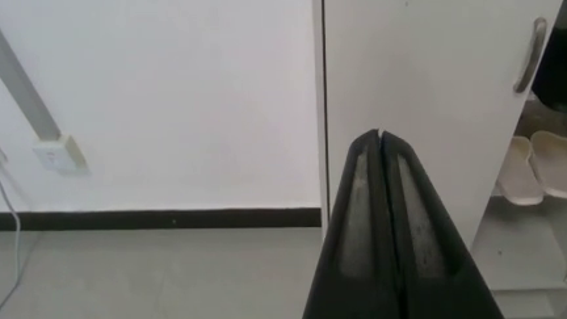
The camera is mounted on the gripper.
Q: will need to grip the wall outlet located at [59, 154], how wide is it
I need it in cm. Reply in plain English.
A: Around 8.6 centimeters across.
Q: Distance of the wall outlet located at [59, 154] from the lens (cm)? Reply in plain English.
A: I'd estimate 94.0 centimeters.
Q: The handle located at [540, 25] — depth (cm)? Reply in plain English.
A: 46.8 centimeters.
